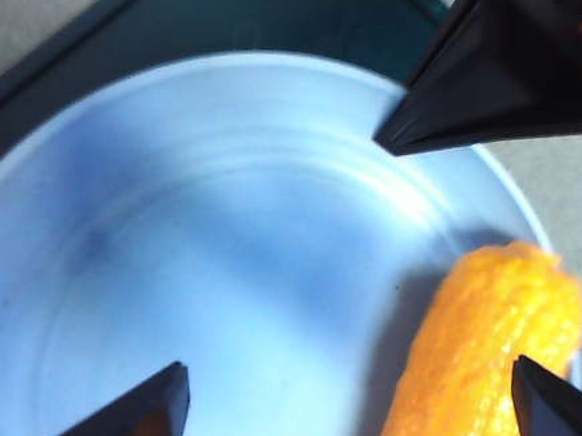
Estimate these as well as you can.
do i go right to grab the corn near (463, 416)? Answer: Yes
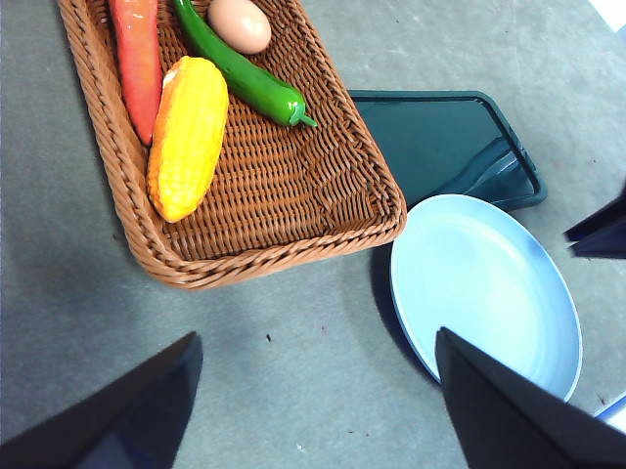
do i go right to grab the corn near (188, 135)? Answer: No
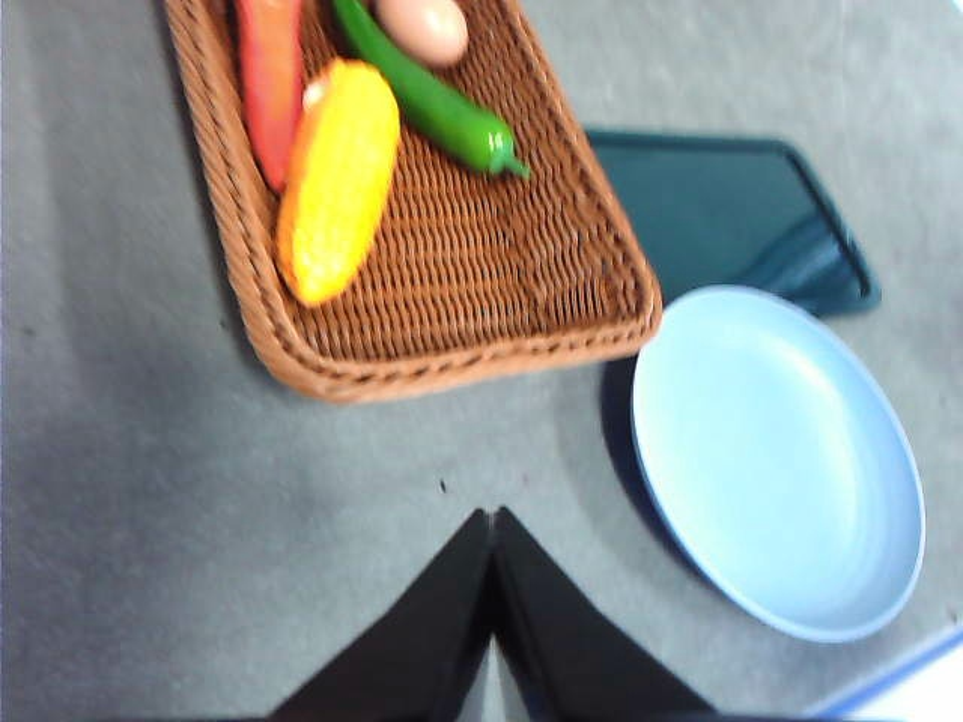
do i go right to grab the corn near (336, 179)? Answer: No
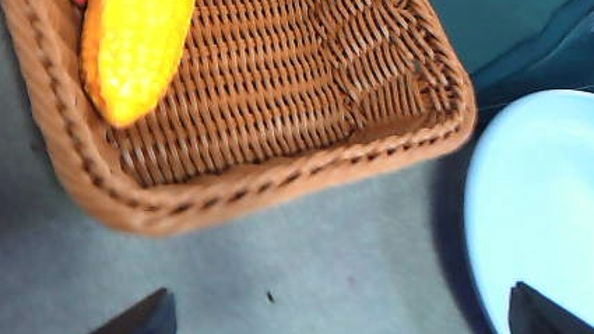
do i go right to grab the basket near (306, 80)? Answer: No
